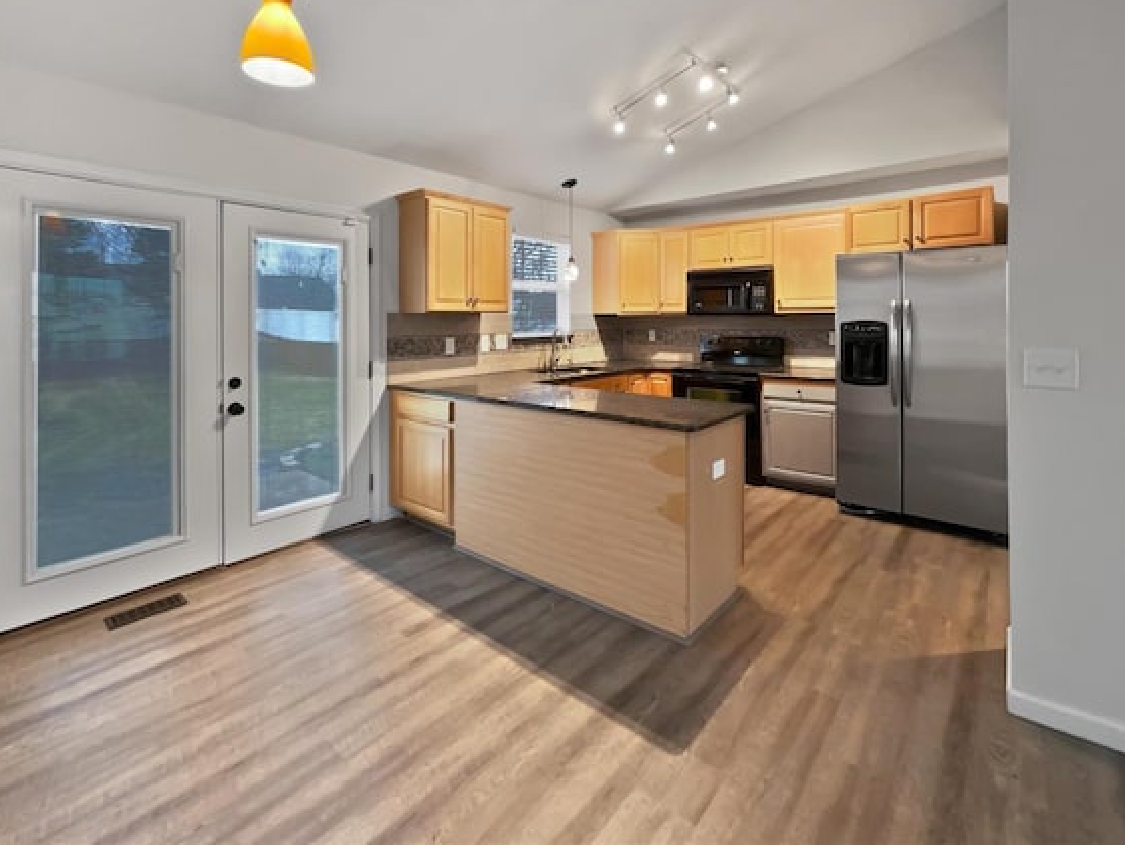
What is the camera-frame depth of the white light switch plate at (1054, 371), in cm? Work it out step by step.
Edge pixels: (1022, 368), (1078, 368)
Physical span across the line of sight ≈ 18.9 cm
Span in pixels = 1078 − 1022 = 56 px
Focal length ≈ 550 px
Depth = focal length × physical span / span in pixels = 550 × 18.9 / 56 = 185.6 cm
